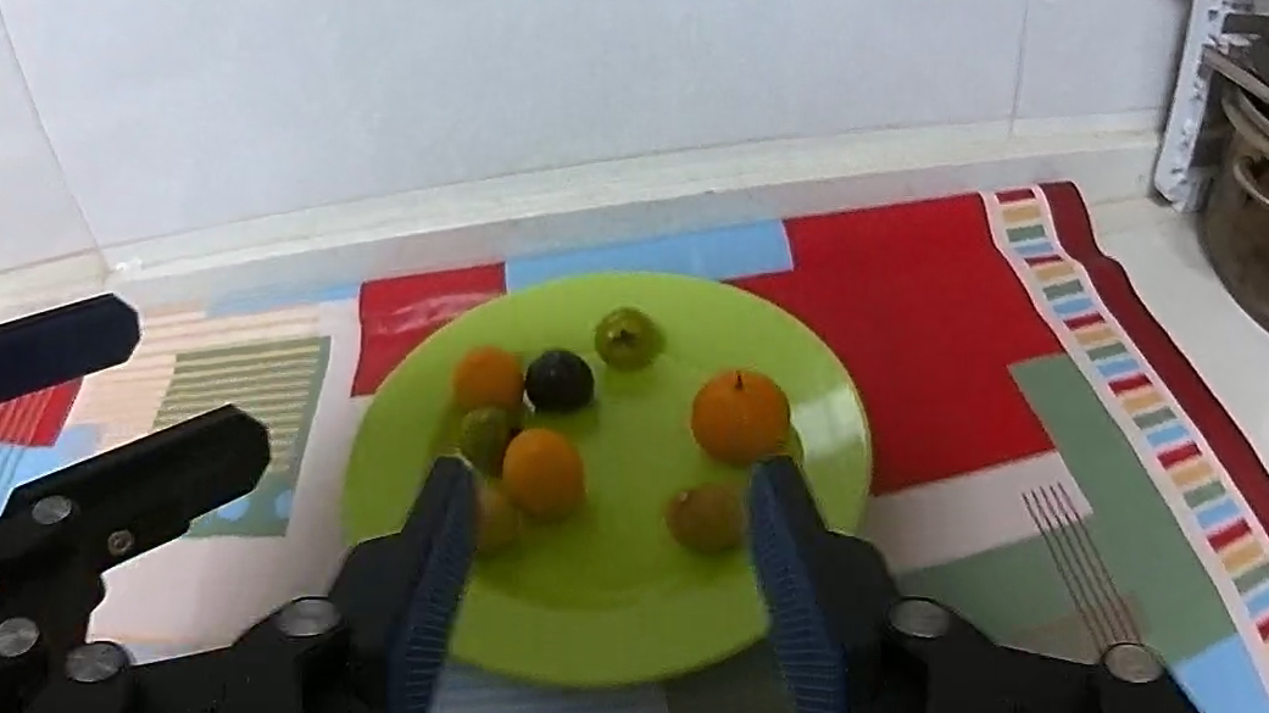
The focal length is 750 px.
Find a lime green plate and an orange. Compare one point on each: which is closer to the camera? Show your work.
Lime green plate: at (597, 597), depth ≈ 26.2 cm
Orange: at (739, 416), depth ≈ 29.1 cm
Depths: 26.2 < 29.1
Closer to the camera: lime green plate
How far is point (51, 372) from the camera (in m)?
0.146
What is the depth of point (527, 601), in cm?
26.2
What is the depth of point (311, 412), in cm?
36.3
